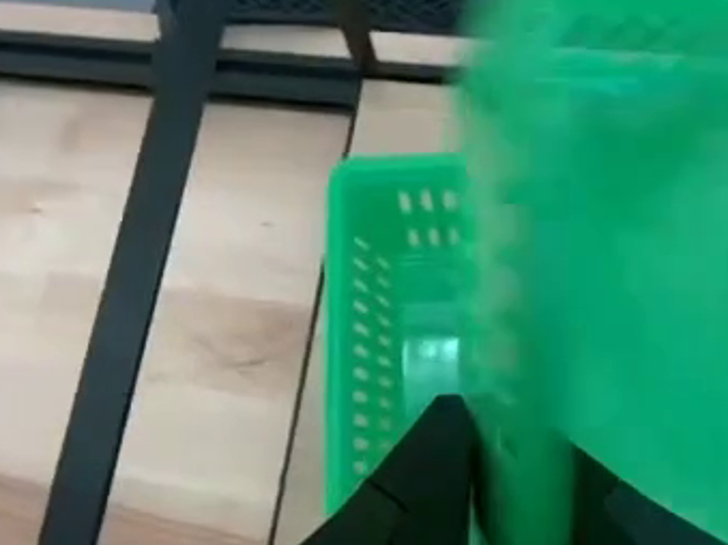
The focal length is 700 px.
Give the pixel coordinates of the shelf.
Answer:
(398, 342)

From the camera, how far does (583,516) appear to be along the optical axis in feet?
0.21

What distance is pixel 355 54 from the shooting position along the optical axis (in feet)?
0.91

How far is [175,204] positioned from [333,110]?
214 millimetres

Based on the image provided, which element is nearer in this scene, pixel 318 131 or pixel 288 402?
pixel 288 402

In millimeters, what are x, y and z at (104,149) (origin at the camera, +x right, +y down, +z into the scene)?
(-129, -61, 356)

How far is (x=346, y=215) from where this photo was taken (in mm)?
214

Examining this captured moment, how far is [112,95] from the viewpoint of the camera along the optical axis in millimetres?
363

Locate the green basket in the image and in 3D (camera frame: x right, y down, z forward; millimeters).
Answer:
[522,475], at (18, 23, 76)

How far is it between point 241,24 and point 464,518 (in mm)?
327

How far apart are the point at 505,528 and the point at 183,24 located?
4.66 inches

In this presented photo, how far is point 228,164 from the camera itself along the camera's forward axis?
1.122 feet

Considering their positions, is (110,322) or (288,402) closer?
(110,322)

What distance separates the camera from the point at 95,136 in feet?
1.18

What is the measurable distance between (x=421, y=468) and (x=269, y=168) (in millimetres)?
275

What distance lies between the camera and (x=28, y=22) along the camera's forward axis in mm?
373

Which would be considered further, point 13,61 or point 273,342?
point 13,61

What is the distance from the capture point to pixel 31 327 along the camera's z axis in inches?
13.30

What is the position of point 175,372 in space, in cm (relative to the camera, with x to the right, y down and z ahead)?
(-8.6, 4.6, 32.0)
